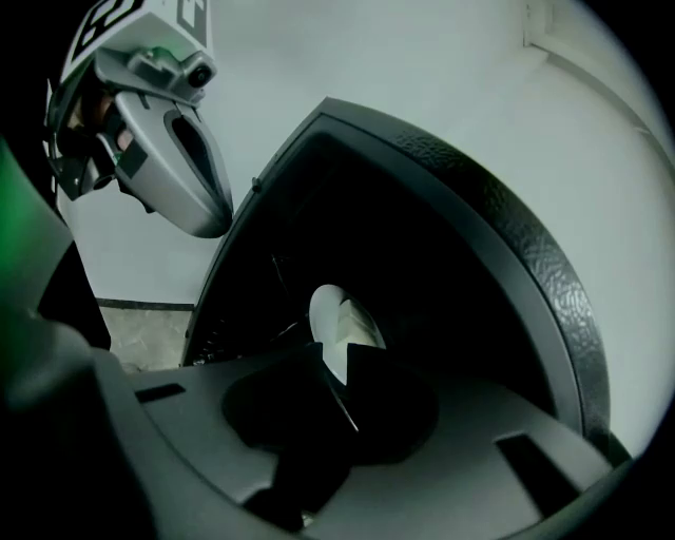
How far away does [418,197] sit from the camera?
65 mm

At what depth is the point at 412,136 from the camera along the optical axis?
0.065 meters

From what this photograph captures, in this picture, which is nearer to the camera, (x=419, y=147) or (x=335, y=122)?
(x=419, y=147)

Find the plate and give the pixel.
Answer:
(342,322)

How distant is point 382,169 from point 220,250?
19.9cm

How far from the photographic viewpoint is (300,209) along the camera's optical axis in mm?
163

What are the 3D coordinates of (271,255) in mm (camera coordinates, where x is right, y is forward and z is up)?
(-87, 199, 16)

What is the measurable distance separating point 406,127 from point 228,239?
0.197m

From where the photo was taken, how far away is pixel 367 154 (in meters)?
0.081

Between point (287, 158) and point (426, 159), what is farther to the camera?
point (287, 158)

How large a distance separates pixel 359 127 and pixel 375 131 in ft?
0.051

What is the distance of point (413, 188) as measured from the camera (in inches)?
2.58

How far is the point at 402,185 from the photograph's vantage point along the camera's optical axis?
7.0cm

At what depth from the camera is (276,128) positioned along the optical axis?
1.058ft

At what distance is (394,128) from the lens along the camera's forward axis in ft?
0.231

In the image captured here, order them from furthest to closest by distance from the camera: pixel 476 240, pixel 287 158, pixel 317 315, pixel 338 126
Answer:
1. pixel 317 315
2. pixel 287 158
3. pixel 338 126
4. pixel 476 240

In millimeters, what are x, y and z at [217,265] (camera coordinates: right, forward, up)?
(-154, 176, 4)

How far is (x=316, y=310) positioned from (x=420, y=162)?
0.524 feet
